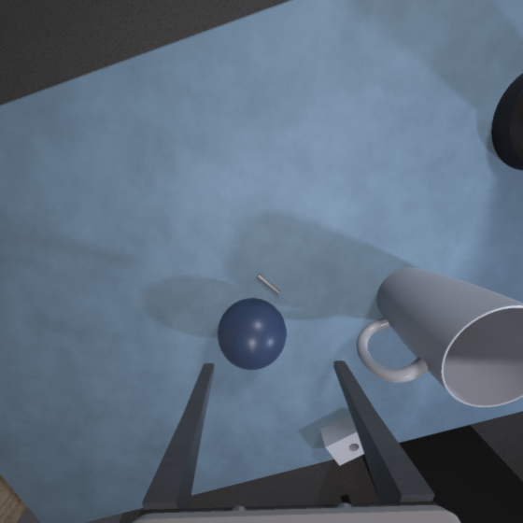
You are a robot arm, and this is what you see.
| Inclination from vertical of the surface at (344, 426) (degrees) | 0 degrees |
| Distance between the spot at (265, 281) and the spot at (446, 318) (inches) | 6.0 inches |
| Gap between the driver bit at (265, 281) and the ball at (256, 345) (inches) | 0.6 inches |
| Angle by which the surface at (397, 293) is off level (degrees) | 84 degrees |
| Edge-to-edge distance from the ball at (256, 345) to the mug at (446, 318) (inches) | 2.6 inches |
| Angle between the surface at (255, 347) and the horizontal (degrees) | 11 degrees |
